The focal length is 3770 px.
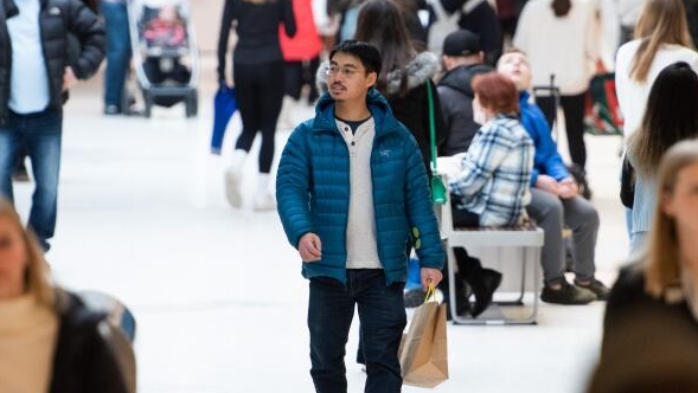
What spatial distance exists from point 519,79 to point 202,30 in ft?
96.9

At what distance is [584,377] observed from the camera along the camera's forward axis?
175 inches

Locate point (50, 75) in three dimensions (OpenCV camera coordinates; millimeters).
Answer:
(-1558, -634, 19675)

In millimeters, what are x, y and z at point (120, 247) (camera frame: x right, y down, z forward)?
(-1336, 301, 22018)

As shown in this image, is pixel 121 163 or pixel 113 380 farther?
pixel 121 163

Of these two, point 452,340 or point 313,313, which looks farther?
point 452,340

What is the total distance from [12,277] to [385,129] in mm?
4947

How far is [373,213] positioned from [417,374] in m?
0.58

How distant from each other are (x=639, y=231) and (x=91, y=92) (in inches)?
1151

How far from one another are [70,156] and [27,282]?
2301 cm

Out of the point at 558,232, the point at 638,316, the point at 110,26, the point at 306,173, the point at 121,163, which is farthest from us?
the point at 110,26

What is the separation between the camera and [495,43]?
81.3 ft

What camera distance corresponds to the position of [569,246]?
1983cm

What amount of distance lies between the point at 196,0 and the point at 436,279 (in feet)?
117

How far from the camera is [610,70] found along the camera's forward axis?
2718 cm

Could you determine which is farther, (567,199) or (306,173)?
(567,199)

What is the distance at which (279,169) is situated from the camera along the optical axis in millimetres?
12597

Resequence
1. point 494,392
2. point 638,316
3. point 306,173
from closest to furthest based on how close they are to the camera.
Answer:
point 638,316 → point 306,173 → point 494,392

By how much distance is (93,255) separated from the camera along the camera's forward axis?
21.5 m

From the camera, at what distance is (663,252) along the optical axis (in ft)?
26.4

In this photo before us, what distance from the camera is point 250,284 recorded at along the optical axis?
19790 millimetres

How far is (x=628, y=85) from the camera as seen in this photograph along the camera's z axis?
1756cm

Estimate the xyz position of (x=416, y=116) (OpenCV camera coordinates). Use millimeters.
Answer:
(291, -344, 16200)
